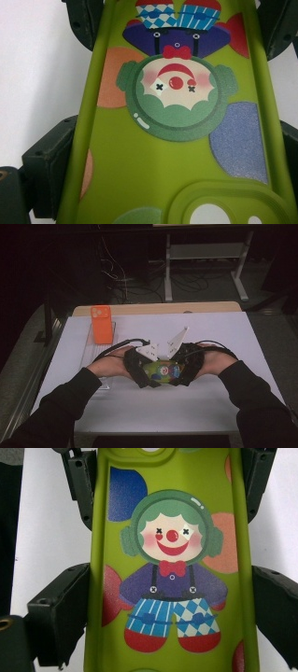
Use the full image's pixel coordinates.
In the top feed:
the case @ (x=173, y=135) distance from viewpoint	6 centimetres
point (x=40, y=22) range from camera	24 centimetres
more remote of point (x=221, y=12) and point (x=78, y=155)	point (x=221, y=12)
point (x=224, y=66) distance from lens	7 centimetres
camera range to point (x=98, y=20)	8 centimetres
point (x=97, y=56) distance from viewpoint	8 centimetres
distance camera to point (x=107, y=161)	6 centimetres
